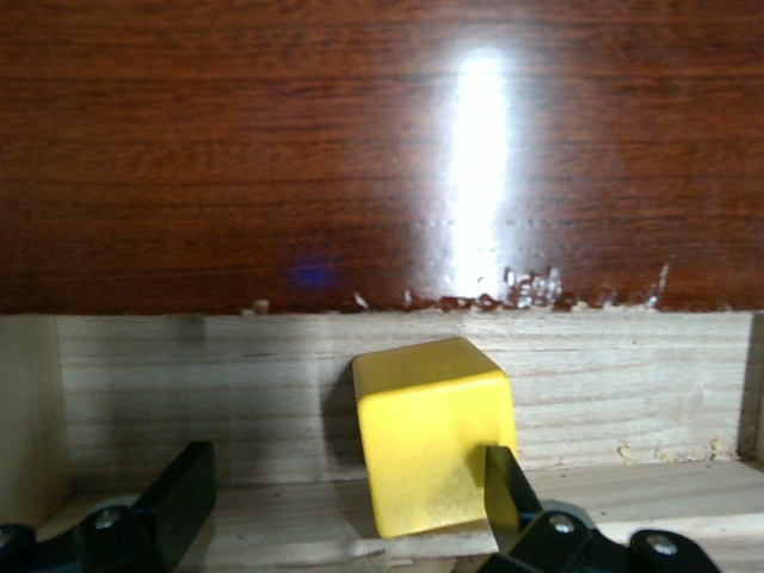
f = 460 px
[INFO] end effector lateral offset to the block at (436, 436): right: 1.1 in
